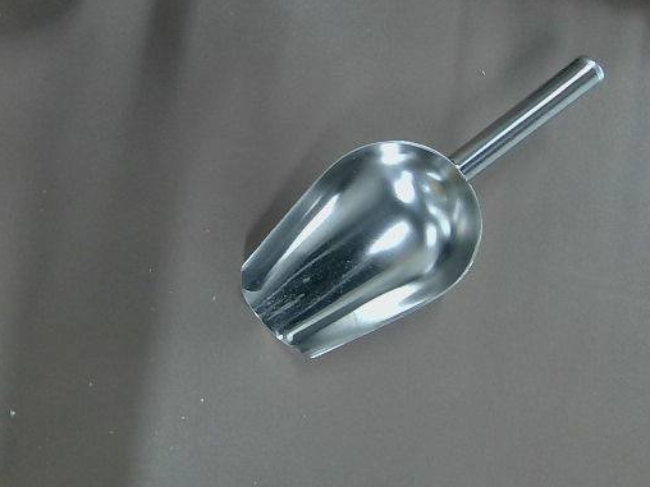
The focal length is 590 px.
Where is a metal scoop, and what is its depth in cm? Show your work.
Pixel: (381, 237)
Endpoints: (403, 141), (466, 268)
Span in the image = sqrt((466 - 403)**2 + (268 - 141)**2) = 142 px
Real span ~ 8.0 cm
Distance from the camera = focal length * real span / span in the image = 590 * 8.0 / 142 = 33.2 cm
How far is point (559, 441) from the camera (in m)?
0.371
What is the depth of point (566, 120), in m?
0.378
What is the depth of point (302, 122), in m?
0.375
